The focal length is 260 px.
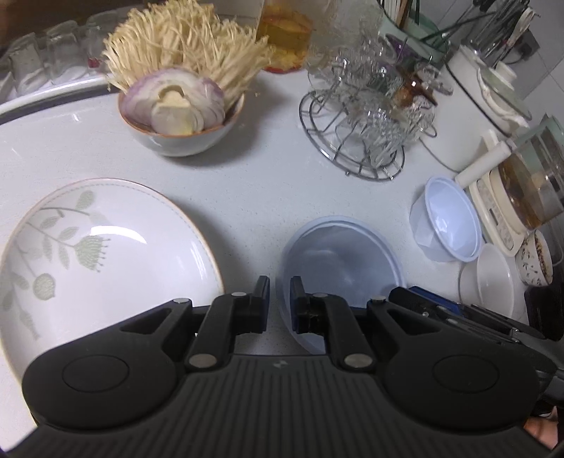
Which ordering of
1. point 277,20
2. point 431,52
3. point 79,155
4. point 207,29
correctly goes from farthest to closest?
point 431,52
point 277,20
point 79,155
point 207,29

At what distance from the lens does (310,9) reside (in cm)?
28.0

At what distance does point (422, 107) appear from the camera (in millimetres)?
237

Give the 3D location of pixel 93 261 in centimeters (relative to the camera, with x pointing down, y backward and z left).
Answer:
(3.1, -16.7, 14.7)

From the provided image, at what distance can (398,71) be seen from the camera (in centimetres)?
21.1

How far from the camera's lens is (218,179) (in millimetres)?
255

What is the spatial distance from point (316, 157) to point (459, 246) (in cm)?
23.8

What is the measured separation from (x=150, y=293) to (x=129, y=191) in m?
0.08

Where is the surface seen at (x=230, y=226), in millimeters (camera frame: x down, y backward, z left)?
(5, -240, 47)

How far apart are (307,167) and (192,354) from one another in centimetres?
25.9

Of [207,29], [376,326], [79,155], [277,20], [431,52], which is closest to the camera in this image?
[376,326]

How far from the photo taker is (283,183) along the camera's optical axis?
10.92 inches

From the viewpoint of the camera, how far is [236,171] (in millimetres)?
266

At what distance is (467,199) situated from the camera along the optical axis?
1.015 feet

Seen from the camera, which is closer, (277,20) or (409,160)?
(277,20)

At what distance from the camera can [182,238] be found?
176 mm

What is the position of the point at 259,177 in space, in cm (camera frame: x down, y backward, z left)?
(-4.6, -27.1, 2.3)

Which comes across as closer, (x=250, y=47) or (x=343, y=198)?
(x=250, y=47)

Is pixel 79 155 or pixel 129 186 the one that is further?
pixel 79 155

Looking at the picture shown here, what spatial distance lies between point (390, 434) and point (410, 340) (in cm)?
3.5

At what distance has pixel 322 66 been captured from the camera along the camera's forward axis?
295mm

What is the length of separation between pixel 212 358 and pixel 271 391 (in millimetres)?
19

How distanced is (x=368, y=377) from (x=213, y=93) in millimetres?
192
